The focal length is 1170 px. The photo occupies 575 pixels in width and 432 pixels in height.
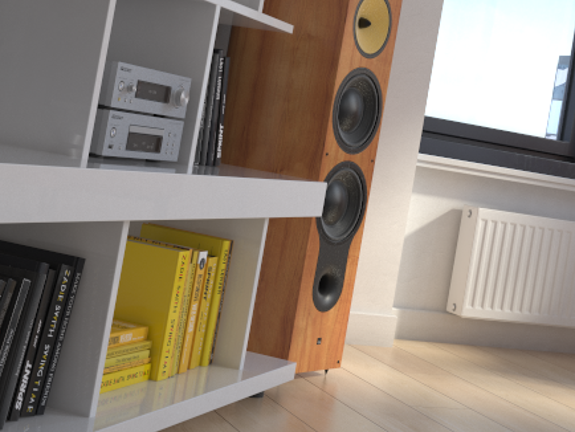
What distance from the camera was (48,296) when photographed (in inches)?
77.1

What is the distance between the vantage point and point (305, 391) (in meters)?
2.85

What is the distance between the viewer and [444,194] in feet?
12.6

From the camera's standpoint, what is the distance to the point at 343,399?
2.83 meters

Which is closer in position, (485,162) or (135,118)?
(135,118)

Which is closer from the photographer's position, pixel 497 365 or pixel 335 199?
pixel 335 199

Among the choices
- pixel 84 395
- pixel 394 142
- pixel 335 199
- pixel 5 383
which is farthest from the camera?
pixel 394 142

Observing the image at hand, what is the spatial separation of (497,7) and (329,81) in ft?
5.16

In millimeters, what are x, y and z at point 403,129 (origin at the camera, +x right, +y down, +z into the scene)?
(355, -265, 3582)

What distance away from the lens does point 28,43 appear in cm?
207

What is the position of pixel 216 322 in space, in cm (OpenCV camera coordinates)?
(-15, 23, 259)

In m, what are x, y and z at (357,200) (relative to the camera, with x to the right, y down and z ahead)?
(0.18, -0.04, 3.01)

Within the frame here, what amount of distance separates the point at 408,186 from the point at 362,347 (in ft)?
1.67

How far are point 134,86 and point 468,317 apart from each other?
1966 mm

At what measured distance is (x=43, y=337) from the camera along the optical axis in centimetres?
196

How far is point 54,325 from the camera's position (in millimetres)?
1986

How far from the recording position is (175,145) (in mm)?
2343

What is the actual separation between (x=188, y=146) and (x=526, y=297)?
1.83m

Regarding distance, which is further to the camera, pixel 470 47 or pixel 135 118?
pixel 470 47

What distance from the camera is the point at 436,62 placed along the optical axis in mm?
4122

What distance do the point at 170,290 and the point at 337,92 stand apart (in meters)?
0.75

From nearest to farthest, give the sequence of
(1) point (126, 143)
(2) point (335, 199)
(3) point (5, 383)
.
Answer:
(3) point (5, 383), (1) point (126, 143), (2) point (335, 199)

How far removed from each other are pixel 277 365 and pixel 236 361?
0.14 metres
